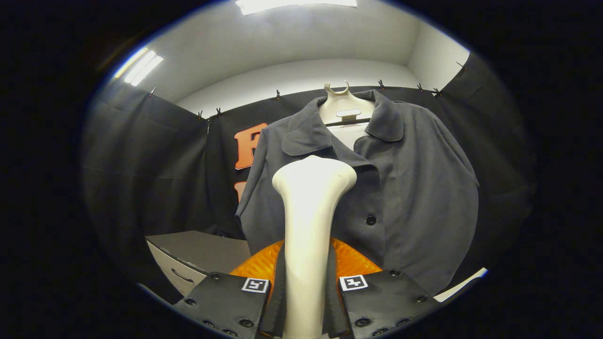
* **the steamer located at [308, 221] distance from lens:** 11.6cm
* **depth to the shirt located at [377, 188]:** 22.1cm
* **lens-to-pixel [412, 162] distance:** 22.2cm
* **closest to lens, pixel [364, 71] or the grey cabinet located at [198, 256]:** the grey cabinet located at [198, 256]
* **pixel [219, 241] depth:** 55.0cm
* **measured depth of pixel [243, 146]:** 115.1cm
